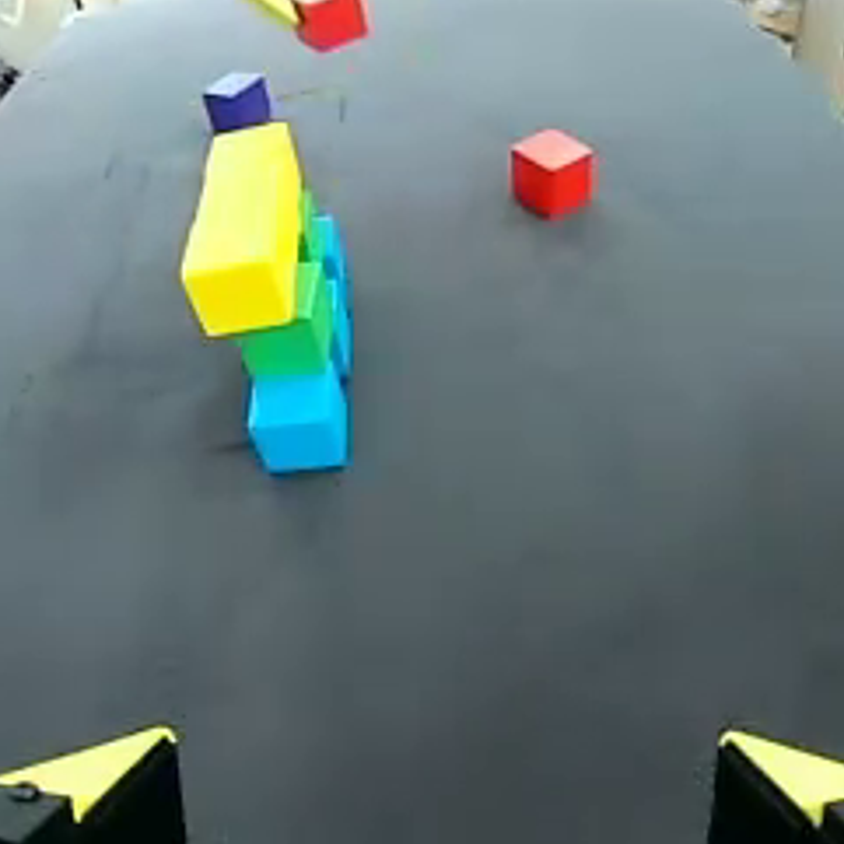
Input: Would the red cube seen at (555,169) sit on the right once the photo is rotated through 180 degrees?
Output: no
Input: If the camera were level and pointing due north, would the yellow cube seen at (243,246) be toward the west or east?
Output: west
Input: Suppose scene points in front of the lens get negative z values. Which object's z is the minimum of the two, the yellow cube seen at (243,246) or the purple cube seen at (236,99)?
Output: the purple cube
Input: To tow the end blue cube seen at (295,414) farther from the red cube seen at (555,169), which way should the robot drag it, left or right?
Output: left
